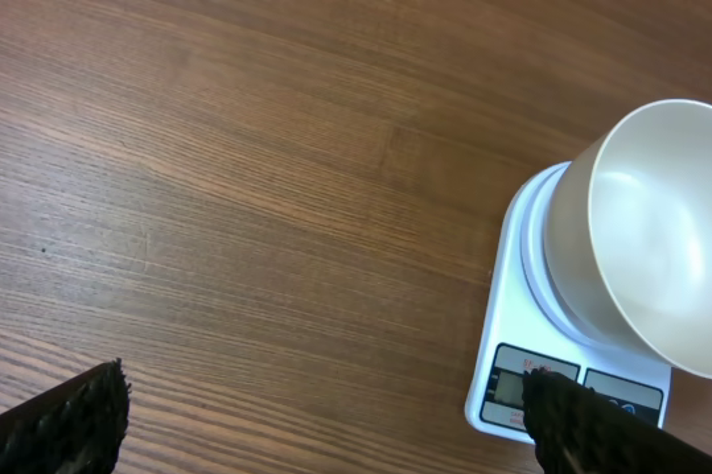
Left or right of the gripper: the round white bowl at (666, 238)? right
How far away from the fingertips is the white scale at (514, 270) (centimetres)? 24.7 cm
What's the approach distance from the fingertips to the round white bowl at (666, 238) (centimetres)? 21.3 cm
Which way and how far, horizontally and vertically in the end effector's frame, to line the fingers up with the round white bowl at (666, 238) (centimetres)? right: 24.6 cm; down: 6.6 cm
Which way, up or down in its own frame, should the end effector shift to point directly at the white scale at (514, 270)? down
